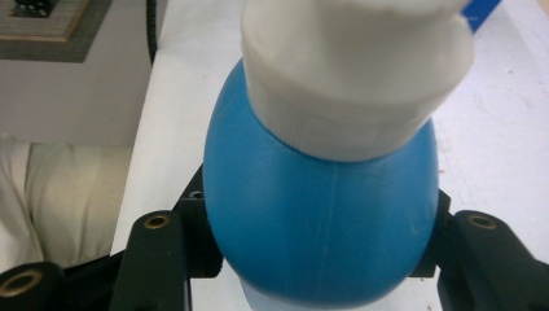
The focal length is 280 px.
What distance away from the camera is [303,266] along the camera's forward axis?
64mm

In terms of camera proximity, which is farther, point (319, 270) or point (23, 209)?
point (23, 209)

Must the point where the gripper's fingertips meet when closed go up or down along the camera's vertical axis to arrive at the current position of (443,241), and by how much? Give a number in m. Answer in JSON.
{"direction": "down", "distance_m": 0.017}

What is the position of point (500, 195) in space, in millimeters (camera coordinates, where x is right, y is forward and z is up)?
(206, 254, -36)

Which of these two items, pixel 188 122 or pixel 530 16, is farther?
pixel 530 16

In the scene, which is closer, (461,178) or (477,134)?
(461,178)

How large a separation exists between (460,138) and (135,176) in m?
0.32

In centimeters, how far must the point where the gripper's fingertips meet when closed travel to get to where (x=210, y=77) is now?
23.2

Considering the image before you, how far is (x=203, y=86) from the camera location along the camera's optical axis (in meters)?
0.30

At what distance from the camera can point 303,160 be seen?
0.06 m

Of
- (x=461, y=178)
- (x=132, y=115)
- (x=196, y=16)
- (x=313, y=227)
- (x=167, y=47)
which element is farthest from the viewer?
(x=132, y=115)

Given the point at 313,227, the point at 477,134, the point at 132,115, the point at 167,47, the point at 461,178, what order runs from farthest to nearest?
1. the point at 132,115
2. the point at 167,47
3. the point at 477,134
4. the point at 461,178
5. the point at 313,227

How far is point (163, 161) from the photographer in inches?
10.28

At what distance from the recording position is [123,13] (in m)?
1.27

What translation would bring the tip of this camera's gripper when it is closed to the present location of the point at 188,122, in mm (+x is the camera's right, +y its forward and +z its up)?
(-95, 169, 39)

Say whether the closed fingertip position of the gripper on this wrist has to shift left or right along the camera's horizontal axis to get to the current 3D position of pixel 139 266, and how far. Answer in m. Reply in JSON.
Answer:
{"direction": "left", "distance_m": 0.036}

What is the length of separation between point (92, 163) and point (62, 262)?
0.14m

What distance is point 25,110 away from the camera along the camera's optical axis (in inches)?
40.11

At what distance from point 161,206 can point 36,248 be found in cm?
22.9

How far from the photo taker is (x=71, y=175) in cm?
37.5

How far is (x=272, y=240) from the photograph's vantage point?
63 mm

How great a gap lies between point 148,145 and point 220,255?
0.22 m

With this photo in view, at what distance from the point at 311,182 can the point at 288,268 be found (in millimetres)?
21

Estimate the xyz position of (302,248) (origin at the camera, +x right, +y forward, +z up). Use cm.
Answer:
(0.6, 6.2, -2.1)

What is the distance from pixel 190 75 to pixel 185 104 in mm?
39

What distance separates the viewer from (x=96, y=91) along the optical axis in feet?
3.50

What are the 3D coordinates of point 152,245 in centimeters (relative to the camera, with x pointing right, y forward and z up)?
(-2.7, 6.2, -2.0)
